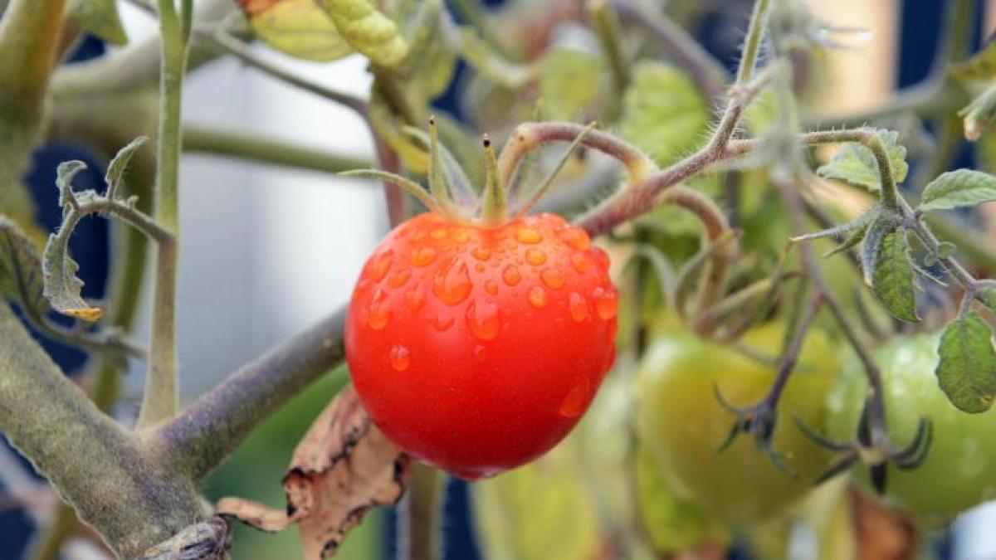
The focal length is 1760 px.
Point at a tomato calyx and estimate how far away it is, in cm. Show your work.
Pixel: (460, 183)
Endpoints: (340, 173), (552, 185)
Span in pixels = sqrt((552 - 340)^2 + (185 - 173)^2) = 212 px
Actual span: about 3.9 cm
Depth = focal length * actual span / span in pixels = 1760 * 3.9 / 212 = 32.4 cm
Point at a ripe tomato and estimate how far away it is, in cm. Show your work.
Pixel: (481, 338)
Endpoints: (363, 401), (607, 268)
Span in pixels = sqrt((607 - 363)^2 + (401 - 268)^2) = 278 px
Actual span: about 4.9 cm
Depth = focal length * actual span / span in pixels = 1760 * 4.9 / 278 = 31.0 cm
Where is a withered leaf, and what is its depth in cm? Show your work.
Pixel: (330, 479)
Endpoints: (270, 531), (383, 434)
Span in pixels = sqrt((383 - 270)^2 + (531 - 434)^2) = 149 px
Actual span: about 2.9 cm
Depth = focal length * actual span / span in pixels = 1760 * 2.9 / 149 = 34.3 cm
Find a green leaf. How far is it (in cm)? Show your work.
Pixel: (60, 258)
Endpoints: (64, 163), (65, 314)
Span in pixels = sqrt((65 - 64)^2 + (314 - 163)^2) = 151 px
Actual span: about 2.6 cm
Depth = focal length * actual span / span in pixels = 1760 * 2.6 / 151 = 30.3 cm
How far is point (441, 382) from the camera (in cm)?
31.2
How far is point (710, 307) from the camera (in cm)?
41.0
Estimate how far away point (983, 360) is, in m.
0.310
